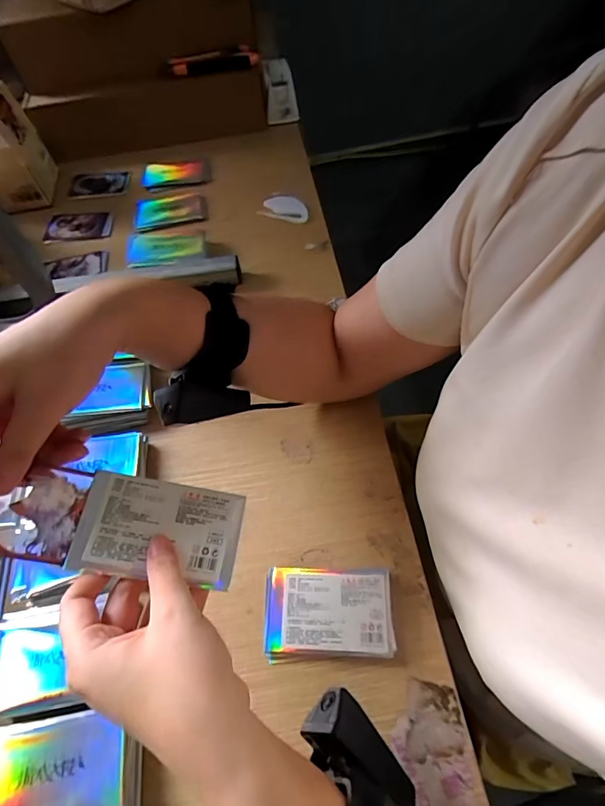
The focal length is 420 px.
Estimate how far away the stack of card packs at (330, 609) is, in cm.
33.2
